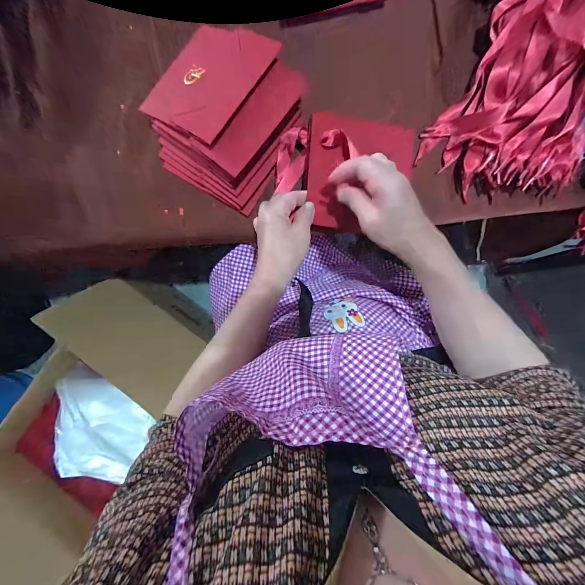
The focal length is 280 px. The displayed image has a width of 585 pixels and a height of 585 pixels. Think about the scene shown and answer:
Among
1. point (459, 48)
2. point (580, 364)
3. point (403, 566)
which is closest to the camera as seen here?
point (403, 566)

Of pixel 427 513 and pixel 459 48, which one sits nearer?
pixel 427 513

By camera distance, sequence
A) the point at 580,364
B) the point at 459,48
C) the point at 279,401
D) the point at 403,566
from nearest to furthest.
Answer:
the point at 403,566, the point at 279,401, the point at 459,48, the point at 580,364

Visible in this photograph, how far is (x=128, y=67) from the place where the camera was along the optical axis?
1.295ft

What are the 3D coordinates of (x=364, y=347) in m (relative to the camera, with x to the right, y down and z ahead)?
(0.065, 0.050, 0.253)

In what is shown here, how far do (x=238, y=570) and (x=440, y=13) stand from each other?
60.1cm

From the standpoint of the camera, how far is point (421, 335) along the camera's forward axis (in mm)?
356

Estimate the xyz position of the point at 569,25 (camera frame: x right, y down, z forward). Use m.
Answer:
(0.306, -0.296, 0.307)

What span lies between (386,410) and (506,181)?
0.328 metres

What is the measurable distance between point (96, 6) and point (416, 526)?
0.675 meters

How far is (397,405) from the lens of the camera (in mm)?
206

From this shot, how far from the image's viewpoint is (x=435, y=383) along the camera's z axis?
0.228 metres

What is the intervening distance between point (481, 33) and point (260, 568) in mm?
591

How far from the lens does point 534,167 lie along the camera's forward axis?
0.331 meters

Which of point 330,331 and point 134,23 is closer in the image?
point 330,331

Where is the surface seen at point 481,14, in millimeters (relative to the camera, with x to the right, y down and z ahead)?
(247, -363, 363)

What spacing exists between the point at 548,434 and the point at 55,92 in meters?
0.672

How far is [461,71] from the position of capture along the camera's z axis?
37.3 cm

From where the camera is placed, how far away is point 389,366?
0.228m

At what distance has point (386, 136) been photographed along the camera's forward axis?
0.364 metres

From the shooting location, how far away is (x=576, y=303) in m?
0.746

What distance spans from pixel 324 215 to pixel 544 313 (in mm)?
861
